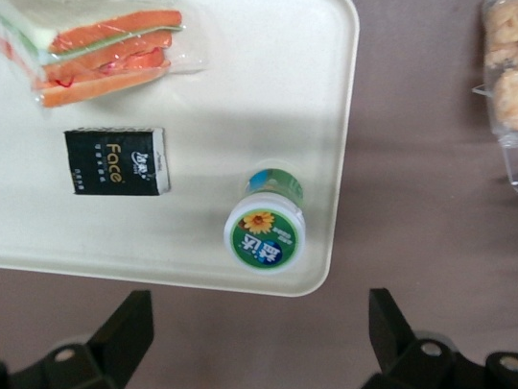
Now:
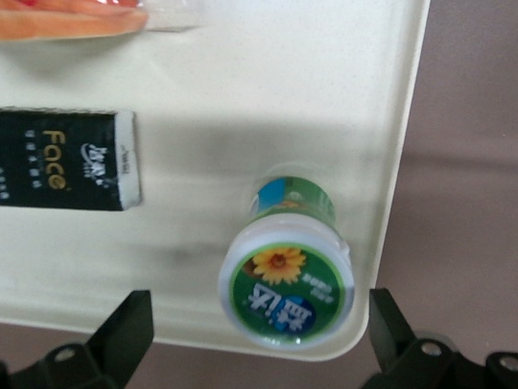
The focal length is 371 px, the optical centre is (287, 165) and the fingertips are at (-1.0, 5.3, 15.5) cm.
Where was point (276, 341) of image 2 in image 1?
[260, 268]
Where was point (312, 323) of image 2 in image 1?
[280, 257]
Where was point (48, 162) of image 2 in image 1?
[110, 165]
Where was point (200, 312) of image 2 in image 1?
[212, 265]
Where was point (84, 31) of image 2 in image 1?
[133, 82]
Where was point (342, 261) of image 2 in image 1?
[296, 219]
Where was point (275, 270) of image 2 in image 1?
[256, 225]
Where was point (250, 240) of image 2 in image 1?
[241, 208]
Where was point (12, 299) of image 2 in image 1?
[82, 260]
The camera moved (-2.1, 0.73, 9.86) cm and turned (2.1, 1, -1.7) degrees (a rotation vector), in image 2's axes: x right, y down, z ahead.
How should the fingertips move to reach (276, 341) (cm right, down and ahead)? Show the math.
In image 1: (260, 268)
Lens distortion: small
With the camera's turn undone = (260, 268) rotated by (-2.1, -1, 1.7) degrees = (250, 282)
Parallax in y = 282 − 341 = -59 px
Pixels from centre = 282 − 165 = 117 px
Depth = (focal length × move down − pixels from centre × move ahead) / parallax = (371 × 0.73 − 117 × 9.86) / (-59) = (270.83 − 1153.62) / (-59) = -882.79 / (-59) = 15.0 cm
Right of the camera = (x − centre x) × depth / focal length = (276 − 287) × 15.0 / 371 = -0.4 cm
Down from the camera = (y − centre y) × depth / focal length = (341 − 165) × 15.0 / 371 = 7.1 cm
Offset = (right, down, depth) − fingertips = (-0.4, 7.1, 15.0) − (-1.0, 5.3, 15.5) = (0.6, 1.8, -0.5) cm
Would the fingertips close on that exact spot? maybe
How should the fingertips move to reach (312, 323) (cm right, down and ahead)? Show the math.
In image 1: (280, 257)
Lens distortion: small
With the camera's turn undone = (280, 257) rotated by (-2.1, -1, 1.7) degrees = (270, 271)
Parallax in y = 271 − 323 = -52 px
Pixels from centre = 271 − 165 = 106 px
Depth = (focal length × move down − pixels from centre × move ahead) / parallax = (371 × 0.73 − 106 × 9.86) / (-52) = (270.83 − 1045.16) / (-52) = -774.33 / (-52) = 14.9 cm
Right of the camera = (x − centre x) × depth / focal length = (312 − 287) × 14.9 / 371 = 1.0 cm
Down from the camera = (y − centre y) × depth / focal length = (323 − 165) × 14.9 / 371 = 6.3 cm
Offset = (right, down, depth) − fingertips = (1.0, 6.3, 14.9) − (-1.0, 5.3, 15.5) = (2.0, 1.0, -0.6) cm
Would the fingertips close on that exact spot? maybe
